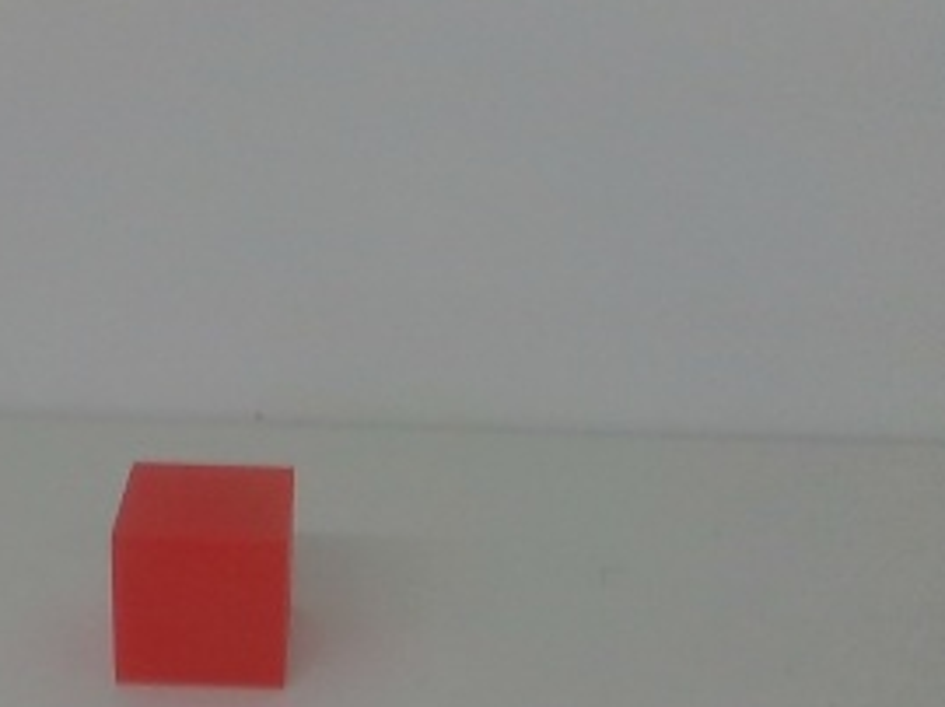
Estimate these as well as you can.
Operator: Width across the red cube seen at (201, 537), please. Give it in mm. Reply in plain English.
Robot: Side to side, the width of the red cube seen at (201, 537) is about 50 mm.
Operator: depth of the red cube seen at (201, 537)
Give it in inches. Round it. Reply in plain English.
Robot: Measured from the camera, the red cube seen at (201, 537) is 17 in away.
